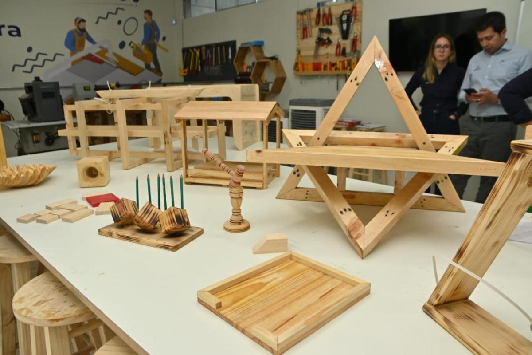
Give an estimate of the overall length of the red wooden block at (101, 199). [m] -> Estimated 0.13 m.
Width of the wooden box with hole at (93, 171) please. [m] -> Approximately 0.14 m.
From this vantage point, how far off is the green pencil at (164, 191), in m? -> The green pencil at (164, 191) sits about 1.79 m away.
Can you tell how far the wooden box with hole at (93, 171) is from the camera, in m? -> I'd say 2.36 m.
